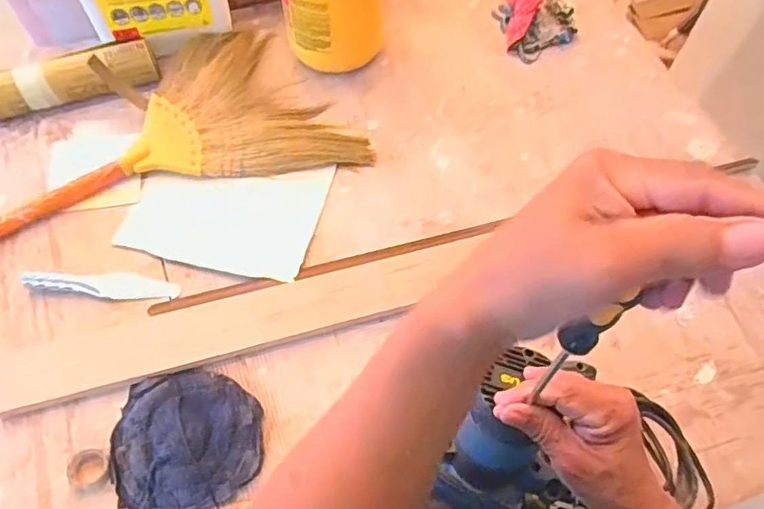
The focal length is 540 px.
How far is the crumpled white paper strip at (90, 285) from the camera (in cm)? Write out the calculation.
Endpoints: (25, 287), (179, 287)
Physical size ≈ 20.8 cm
Apparent size = 179 − 25 = 154 px
Depth = focal length × physical size / apparent size = 540 × 20.8 / 154 = 72.9 cm
